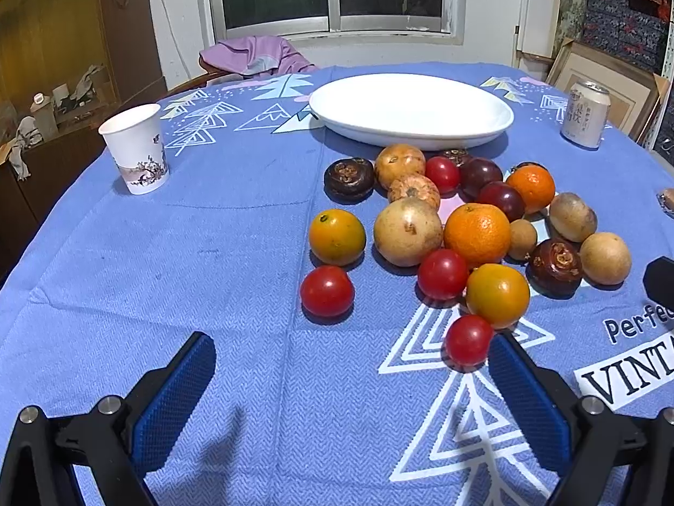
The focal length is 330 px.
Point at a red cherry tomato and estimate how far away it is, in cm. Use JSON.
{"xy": [327, 292], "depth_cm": 18.3}
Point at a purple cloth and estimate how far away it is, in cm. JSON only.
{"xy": [255, 55], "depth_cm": 101.3}
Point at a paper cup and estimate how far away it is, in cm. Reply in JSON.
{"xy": [132, 134], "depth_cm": 26.6}
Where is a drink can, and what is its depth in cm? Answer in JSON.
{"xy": [588, 107], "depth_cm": 33.7}
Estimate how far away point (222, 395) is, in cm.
15.6
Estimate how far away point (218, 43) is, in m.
1.000
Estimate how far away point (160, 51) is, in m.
1.136
